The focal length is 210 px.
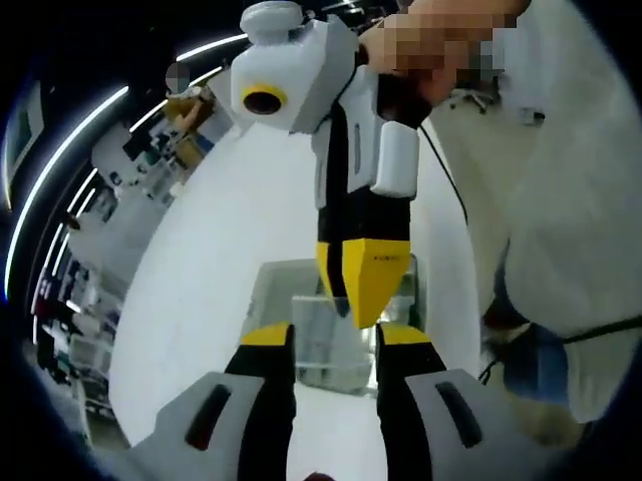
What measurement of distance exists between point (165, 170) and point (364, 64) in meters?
2.945

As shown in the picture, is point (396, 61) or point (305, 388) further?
point (305, 388)

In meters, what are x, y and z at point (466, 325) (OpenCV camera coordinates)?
(0.162, 0.109, 0.197)

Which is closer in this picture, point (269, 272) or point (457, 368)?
point (457, 368)

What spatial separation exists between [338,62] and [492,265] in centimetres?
121.2

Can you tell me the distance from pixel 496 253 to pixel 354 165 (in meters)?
1.227

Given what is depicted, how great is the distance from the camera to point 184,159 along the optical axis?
10.788 feet

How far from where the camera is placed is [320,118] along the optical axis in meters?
0.129

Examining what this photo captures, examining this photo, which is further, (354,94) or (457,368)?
(457,368)

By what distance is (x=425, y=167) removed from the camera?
0.362 metres

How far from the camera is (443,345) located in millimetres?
197

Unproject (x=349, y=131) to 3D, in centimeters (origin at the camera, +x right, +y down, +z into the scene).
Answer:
(1.0, -5.5, 10.5)

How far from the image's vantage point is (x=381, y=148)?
0.086m

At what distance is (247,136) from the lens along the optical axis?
0.921 m

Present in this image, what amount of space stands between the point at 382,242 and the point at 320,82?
0.088 metres

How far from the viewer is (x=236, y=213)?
1.697 ft

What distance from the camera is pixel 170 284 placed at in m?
0.476

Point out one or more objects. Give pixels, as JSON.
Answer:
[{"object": "box", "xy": [336, 341]}]
